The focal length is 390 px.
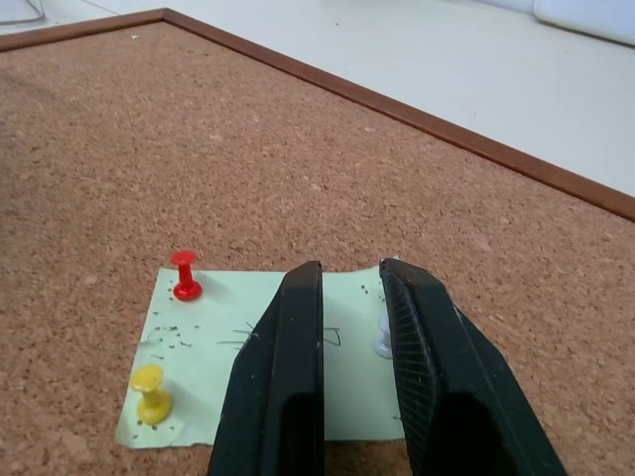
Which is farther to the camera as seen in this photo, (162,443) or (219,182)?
(219,182)

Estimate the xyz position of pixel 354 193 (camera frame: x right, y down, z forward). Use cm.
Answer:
(1.7, -1.7, 15.6)

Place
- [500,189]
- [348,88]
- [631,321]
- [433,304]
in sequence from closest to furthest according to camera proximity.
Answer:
[433,304]
[631,321]
[500,189]
[348,88]

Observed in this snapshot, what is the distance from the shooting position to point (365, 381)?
0.323 ft

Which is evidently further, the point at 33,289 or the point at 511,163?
the point at 511,163

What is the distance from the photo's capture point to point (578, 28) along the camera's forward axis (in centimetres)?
44.8

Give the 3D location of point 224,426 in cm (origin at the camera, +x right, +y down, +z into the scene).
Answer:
(-1.3, 2.8, 5.8)

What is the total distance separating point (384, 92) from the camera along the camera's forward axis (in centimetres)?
25.4

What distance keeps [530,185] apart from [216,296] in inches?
5.75

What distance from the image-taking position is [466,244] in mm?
142

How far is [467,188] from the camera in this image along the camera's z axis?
16.8 cm

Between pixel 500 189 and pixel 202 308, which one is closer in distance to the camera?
pixel 202 308

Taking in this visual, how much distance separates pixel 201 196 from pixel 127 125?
2.43 inches

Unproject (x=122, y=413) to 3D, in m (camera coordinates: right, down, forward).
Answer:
(-0.042, 0.039, 0.087)

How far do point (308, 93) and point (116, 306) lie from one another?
0.157m

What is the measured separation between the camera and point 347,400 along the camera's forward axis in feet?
0.310

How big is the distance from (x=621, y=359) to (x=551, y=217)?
0.065m

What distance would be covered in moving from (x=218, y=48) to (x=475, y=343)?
0.250 meters

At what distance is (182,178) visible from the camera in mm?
151

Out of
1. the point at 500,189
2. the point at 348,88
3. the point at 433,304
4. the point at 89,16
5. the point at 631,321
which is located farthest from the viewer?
the point at 89,16

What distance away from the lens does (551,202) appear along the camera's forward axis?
0.168 m

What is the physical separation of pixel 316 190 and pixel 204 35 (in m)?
0.179

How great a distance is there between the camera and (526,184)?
0.176 meters
